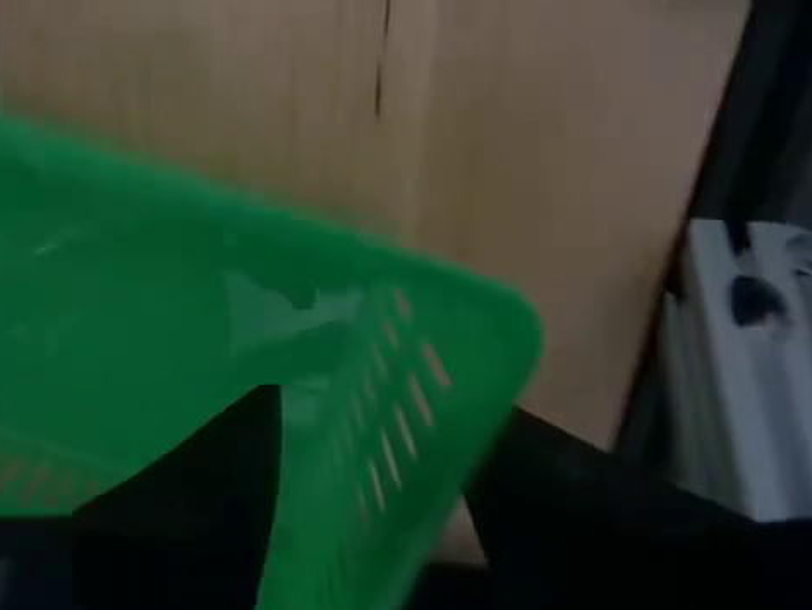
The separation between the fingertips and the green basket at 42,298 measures 3.8 inches.
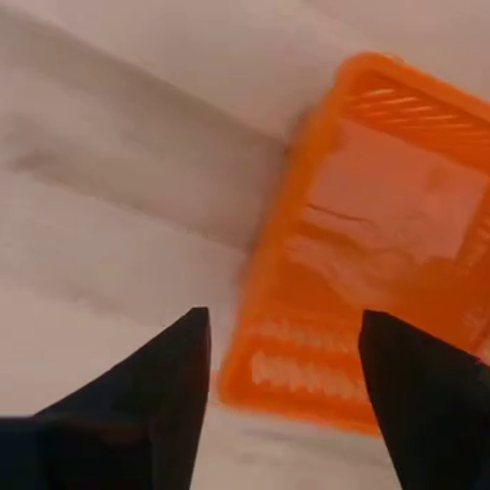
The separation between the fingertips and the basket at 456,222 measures 4.9 inches.
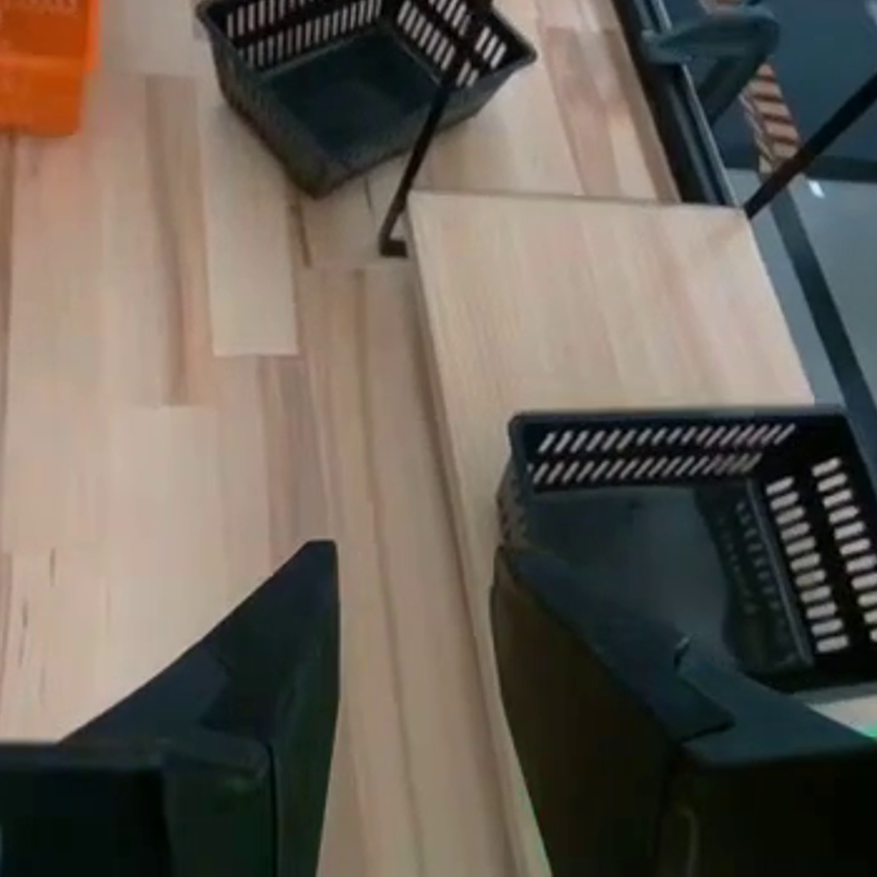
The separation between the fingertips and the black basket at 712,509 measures 11.9 inches.
